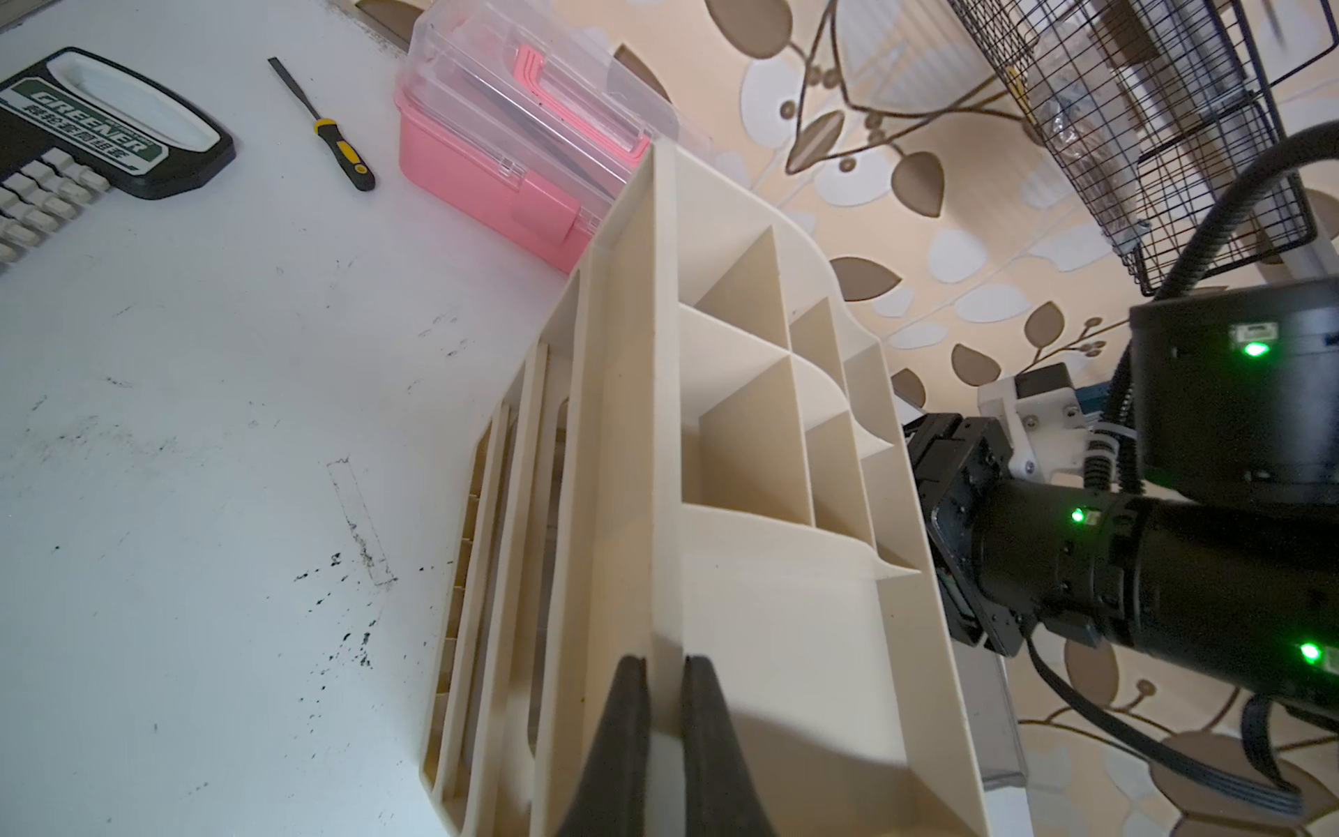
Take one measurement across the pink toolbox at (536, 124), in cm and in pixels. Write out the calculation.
Actual size ≈ 18.4 cm
Edges: (471, 214), (595, 45)
Size in the image = √((595 - 471)² + (214 - 45)²) = 210 px
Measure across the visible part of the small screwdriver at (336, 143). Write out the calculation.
Actual size ≈ 13.5 cm
Edges: (274, 57), (371, 190)
Size in the image = √((371 - 274)² + (190 - 57)²) = 165 px
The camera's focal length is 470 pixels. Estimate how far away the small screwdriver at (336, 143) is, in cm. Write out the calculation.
Distance from the camera = focal length × actual size / size in the image = 470 × 13.5 / 165 = 38.5 cm
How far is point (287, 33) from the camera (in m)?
0.409
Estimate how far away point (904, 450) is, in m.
0.216
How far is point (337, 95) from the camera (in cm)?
41.3
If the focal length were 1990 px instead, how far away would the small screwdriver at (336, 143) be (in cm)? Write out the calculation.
Distance from the camera = focal length × actual size / size in the image = 1990 × 13.5 / 165 = 162.8 cm
